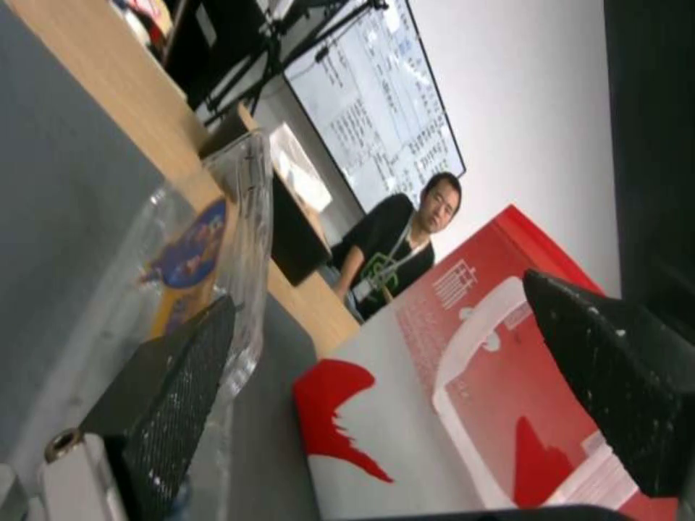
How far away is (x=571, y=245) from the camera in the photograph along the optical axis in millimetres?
3444

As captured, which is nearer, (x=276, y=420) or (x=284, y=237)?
(x=276, y=420)

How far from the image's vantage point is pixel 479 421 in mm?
276

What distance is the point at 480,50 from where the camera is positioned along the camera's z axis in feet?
8.45

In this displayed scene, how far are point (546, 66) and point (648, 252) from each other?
1.83m

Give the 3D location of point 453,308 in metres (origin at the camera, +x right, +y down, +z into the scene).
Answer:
(0.102, 0.032, 0.336)

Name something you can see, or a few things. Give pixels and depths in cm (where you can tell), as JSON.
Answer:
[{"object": "red-and-white bag", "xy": [471, 376], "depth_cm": 29.0}, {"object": "lid", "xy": [242, 210]}]

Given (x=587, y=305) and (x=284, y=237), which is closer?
(x=587, y=305)

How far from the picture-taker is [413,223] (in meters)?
1.97

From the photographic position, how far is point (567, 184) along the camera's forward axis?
10.385ft

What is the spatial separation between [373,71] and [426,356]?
241.2 cm

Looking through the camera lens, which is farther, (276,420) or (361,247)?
(361,247)

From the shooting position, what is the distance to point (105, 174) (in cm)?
30.5

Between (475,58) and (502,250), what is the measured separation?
264.7 centimetres

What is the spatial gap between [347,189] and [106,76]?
2.58 metres

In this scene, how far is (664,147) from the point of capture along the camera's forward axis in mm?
2928

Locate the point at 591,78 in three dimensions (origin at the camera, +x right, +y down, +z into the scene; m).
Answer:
(1.983, -1.124, 2.822)

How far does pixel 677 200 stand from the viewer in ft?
9.97
